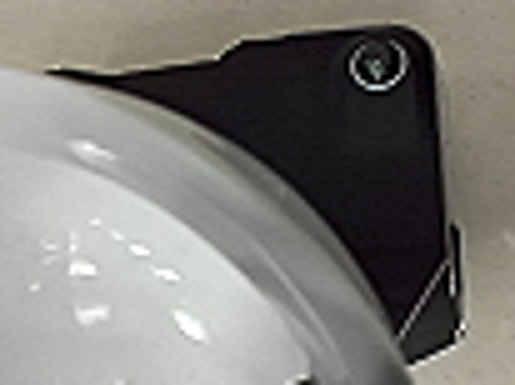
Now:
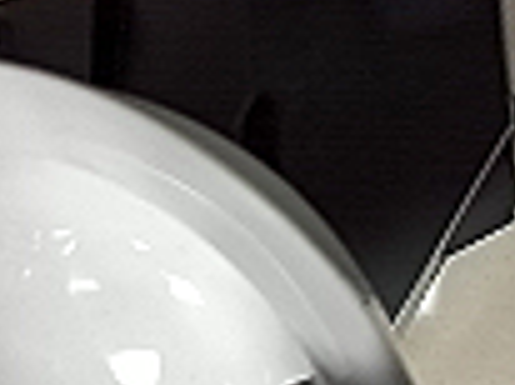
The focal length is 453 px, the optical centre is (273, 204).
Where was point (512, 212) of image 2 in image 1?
[453, 333]
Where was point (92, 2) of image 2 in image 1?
hidden
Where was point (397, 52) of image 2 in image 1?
[349, 175]
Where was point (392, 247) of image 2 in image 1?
hidden
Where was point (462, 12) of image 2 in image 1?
[409, 145]
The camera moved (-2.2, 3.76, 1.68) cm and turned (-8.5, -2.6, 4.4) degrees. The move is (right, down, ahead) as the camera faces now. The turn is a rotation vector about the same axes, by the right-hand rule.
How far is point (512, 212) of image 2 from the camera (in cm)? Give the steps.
Match in image 1: (453, 333)
Lens distortion: small
With the camera's turn undone = (453, 333) rotated by (8.5, 2.6, -4.4) degrees = (479, 250)
Parallax in y = 250 - 212 = 38 px
Pixels from centre = 250 - 204 = 46 px
Depth = (focal length × move down - pixels from centre × move ahead) / parallax = (453 × 3.76 - 46 × 1.68) / 38 = (1703.28 - 77.28) / 38 = 1626 / 38 = 42.8 cm
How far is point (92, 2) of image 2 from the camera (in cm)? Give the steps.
Match in image 1: hidden, so can't triangulate
Estimated depth ≈ 52.1 cm
